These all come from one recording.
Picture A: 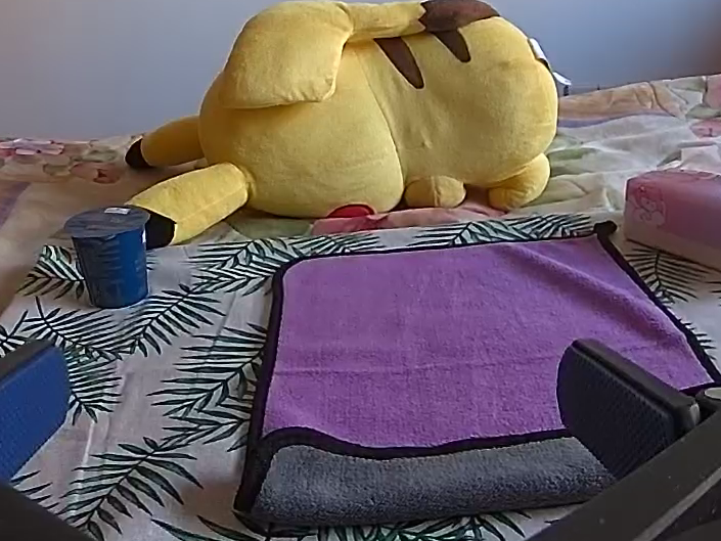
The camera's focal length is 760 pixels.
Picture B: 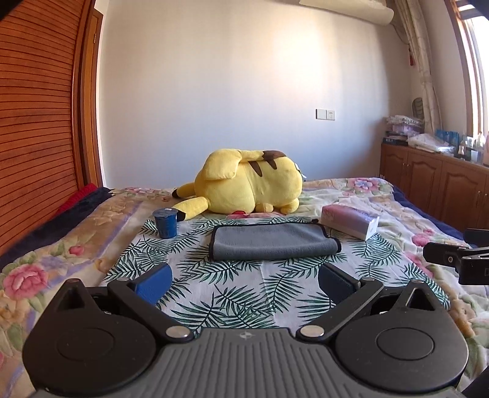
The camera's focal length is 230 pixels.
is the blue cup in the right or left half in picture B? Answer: left
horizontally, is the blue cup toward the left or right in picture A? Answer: left
